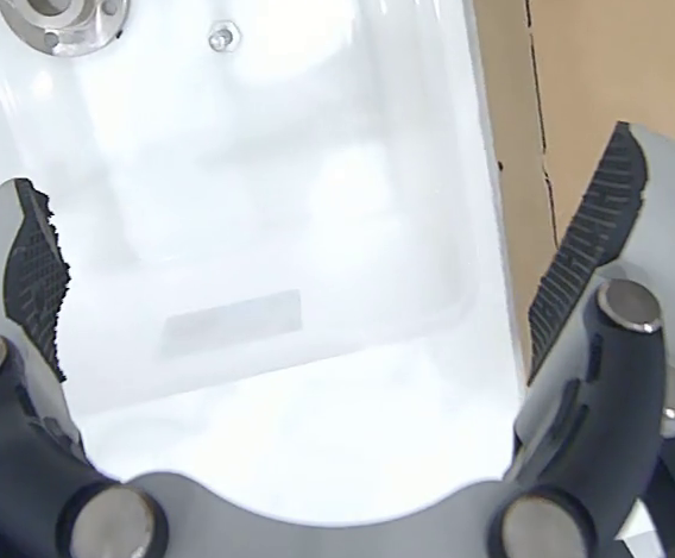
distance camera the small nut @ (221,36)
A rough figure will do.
10 in.
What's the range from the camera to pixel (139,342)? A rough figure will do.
13 in.
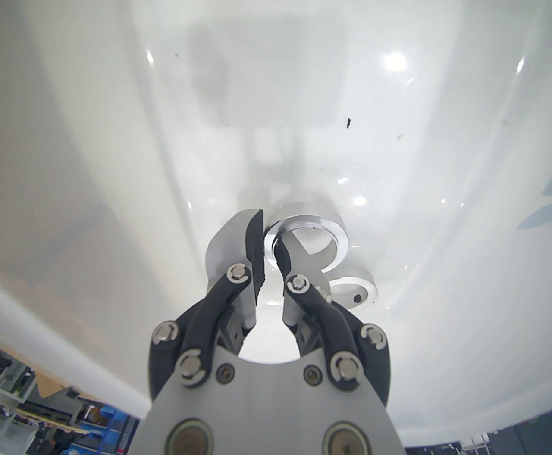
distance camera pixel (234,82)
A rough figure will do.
4 in.
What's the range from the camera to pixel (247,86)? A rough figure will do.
4 in.
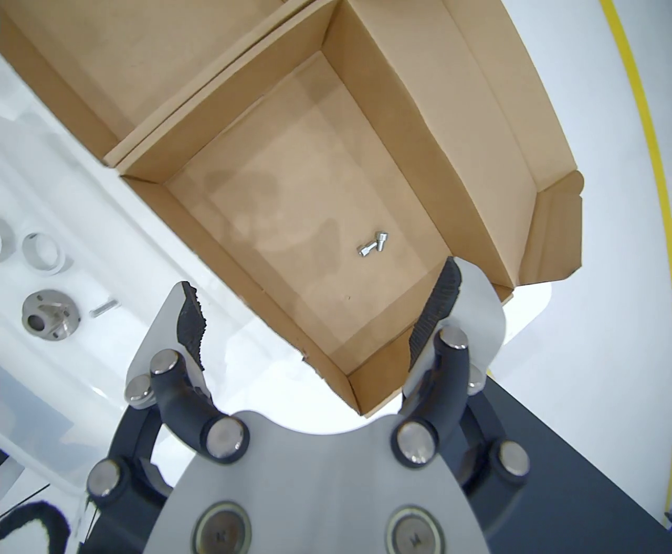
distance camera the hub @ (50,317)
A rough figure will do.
9 in.
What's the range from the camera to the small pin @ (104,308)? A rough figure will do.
10 in.
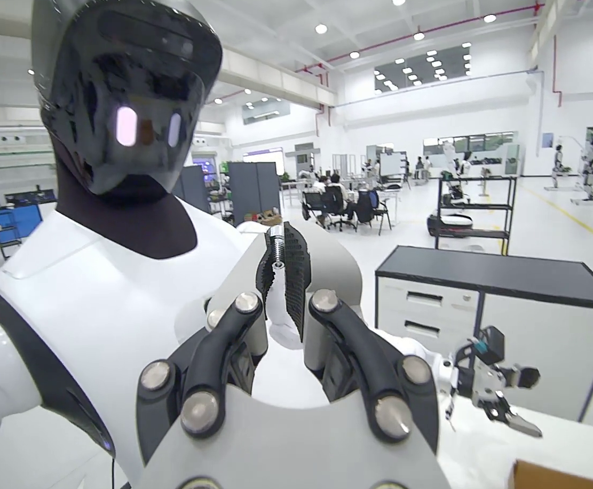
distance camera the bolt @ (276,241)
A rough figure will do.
5 in.
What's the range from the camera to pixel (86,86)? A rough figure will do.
9 in.
